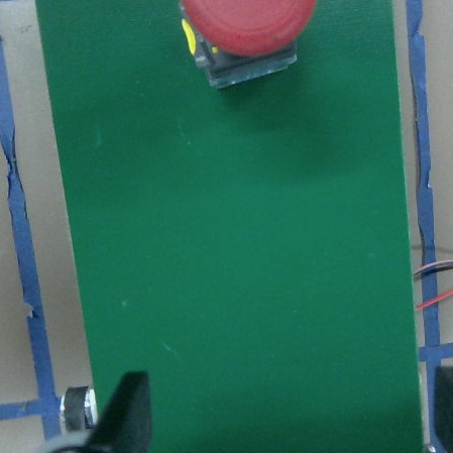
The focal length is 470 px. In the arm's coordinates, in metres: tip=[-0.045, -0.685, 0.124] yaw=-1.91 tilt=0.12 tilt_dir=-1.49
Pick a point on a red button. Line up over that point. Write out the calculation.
Red button: at (247, 8)
Spot straight below the gripper: (268, 330)
Error right in the picture ≈ -0.012 m
Error up in the picture ≈ 0.120 m
Picture right, in the arm's axes = (cos(yaw), sin(yaw)) = (cos(-1.91), sin(-1.91)) = (-0.333, -0.943)
Picture up, in the arm's axes = (-sin(yaw), cos(yaw)) = (0.943, -0.333)
Move = error right · picture right + error up · picture up = -0.012 · (-0.333, -0.943) + 0.120 · (0.943, -0.333) = (0.117, -0.029) m
New position = tip + move = (-0.045, -0.685) + (0.117, -0.029) = (0.072, -0.714) m
Distance to move = √(0.117² + (-0.029)²) = 0.121 m
Lined up before moving (within 0.02 m)? 0.121 ≥ 0.02, so no
